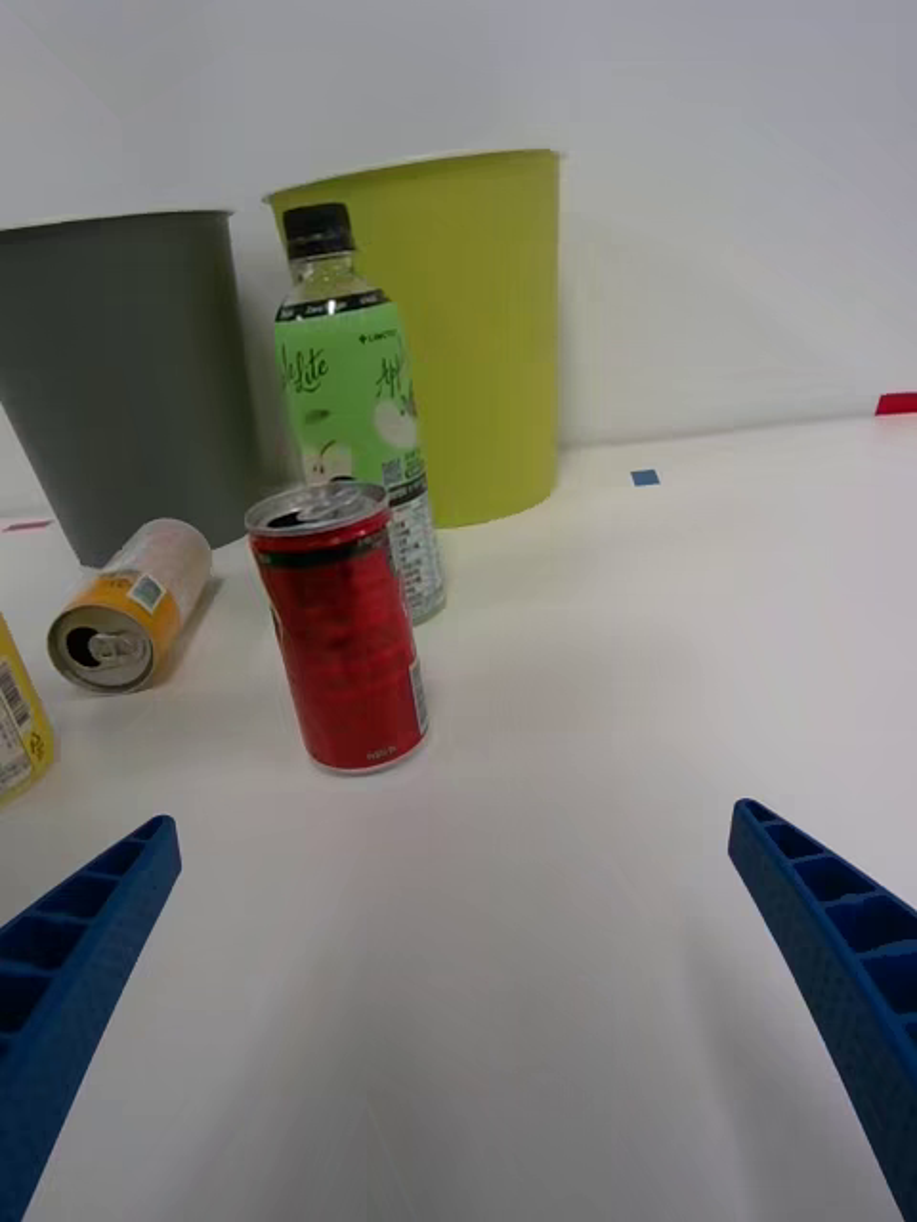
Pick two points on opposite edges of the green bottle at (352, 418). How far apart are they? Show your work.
Actual size: about 6.2 cm
Endpoints: (290, 431), (415, 405)
Apparent size = sqrt((415 - 290)^2 + (431 - 405)^2) = 128 px
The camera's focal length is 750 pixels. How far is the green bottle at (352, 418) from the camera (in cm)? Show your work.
Distance = focal length * actual size / apparent size = 750 * 6.2 / 128 = 36.3 cm
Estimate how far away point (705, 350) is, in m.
0.64
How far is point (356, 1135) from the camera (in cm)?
17.7
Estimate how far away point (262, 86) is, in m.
0.56
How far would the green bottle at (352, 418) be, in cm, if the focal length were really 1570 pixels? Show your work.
Distance = focal length * actual size / apparent size = 1570 * 6.2 / 128 = 76.0 cm
